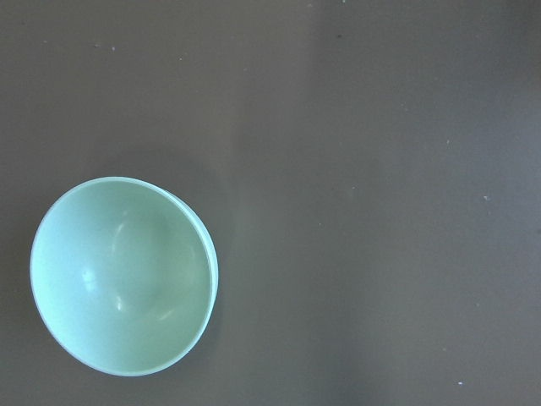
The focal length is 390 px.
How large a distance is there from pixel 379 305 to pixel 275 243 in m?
0.091

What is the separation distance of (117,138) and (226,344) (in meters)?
0.192

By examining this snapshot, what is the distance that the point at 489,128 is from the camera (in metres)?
0.273

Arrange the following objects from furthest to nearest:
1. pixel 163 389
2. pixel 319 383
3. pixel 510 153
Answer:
pixel 163 389 → pixel 319 383 → pixel 510 153

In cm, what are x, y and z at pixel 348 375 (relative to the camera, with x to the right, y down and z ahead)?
(5.9, 13.3, 29.7)

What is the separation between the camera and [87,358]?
269 millimetres

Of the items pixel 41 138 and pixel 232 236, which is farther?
pixel 41 138

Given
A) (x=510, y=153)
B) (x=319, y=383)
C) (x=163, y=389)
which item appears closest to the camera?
(x=510, y=153)

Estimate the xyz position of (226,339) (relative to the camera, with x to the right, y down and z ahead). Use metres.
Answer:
(-0.036, 0.111, 0.314)

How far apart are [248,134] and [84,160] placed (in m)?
0.144

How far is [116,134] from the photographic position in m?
0.325

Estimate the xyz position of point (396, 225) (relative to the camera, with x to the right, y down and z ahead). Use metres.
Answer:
(0.093, 0.018, 0.287)

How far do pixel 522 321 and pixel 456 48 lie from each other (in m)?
0.198

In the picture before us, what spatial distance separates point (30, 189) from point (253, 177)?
0.656 ft

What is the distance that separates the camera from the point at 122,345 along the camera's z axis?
11.26 inches

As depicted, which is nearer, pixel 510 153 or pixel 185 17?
pixel 510 153

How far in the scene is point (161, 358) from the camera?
268 mm

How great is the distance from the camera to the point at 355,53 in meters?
0.288

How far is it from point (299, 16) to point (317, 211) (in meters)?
0.148

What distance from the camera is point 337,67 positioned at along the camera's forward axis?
0.953ft

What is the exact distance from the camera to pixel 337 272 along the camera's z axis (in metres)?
0.296

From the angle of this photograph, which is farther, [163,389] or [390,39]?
[163,389]

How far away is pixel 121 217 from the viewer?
311 millimetres
